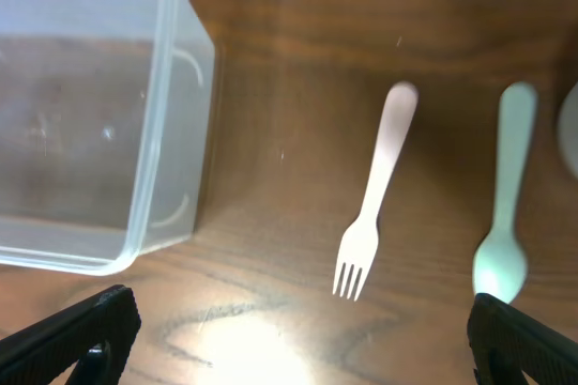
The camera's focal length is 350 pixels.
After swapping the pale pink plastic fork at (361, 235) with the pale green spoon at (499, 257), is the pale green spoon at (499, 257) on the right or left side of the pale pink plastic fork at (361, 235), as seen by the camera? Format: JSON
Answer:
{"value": "left"}
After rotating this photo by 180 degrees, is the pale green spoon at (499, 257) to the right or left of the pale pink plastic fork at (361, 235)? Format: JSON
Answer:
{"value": "left"}
